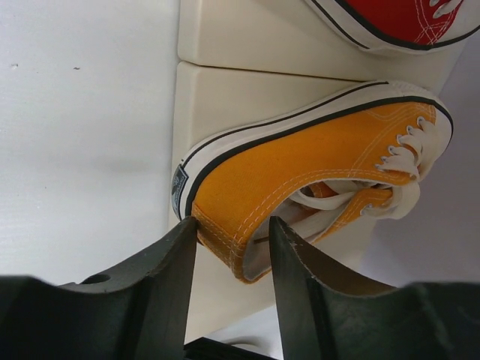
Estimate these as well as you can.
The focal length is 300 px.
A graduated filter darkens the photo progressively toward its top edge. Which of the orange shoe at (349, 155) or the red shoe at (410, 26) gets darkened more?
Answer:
the red shoe
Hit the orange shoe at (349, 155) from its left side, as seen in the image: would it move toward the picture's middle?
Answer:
no
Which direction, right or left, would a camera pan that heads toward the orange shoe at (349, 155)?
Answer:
right
